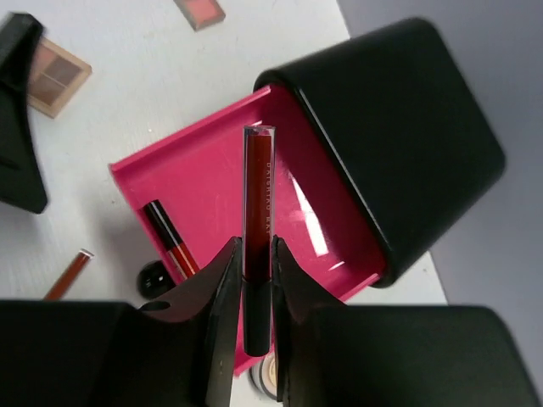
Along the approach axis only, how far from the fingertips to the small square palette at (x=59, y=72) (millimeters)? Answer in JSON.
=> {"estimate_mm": 239}
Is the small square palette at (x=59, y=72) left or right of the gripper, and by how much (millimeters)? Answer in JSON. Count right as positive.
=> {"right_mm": -213}
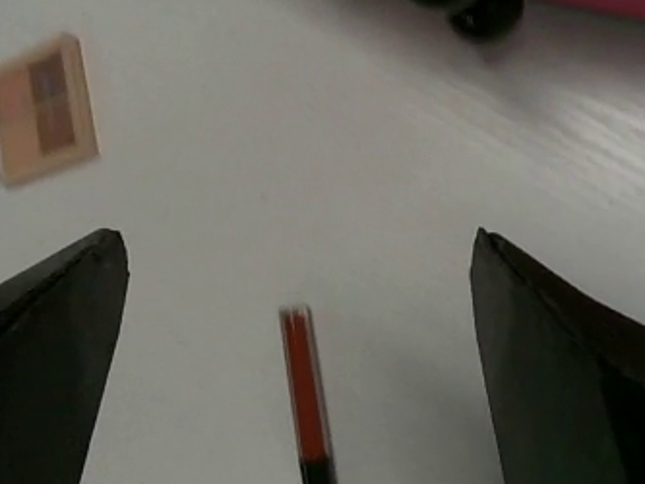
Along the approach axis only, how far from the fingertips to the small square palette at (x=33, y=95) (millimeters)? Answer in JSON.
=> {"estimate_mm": 211}
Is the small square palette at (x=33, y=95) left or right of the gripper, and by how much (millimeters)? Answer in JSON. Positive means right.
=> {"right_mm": -158}
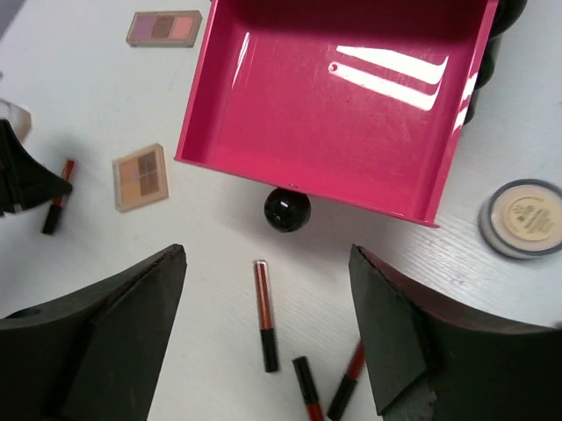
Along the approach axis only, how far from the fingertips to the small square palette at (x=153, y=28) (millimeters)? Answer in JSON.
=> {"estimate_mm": 404}
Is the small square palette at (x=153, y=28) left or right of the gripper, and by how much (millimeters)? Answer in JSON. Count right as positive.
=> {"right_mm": -169}
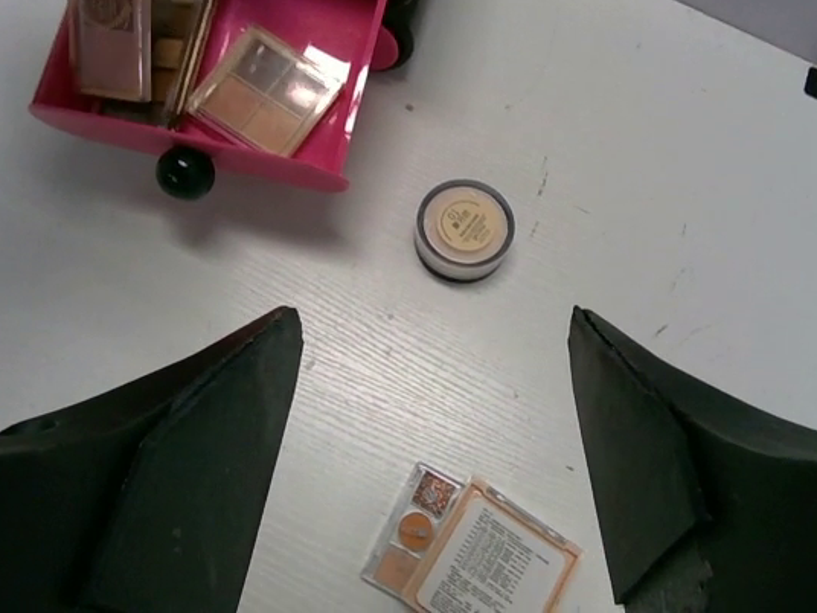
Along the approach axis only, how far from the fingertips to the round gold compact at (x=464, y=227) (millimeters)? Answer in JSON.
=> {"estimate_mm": 169}
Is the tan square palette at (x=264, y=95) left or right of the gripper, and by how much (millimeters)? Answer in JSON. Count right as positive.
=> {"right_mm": -110}
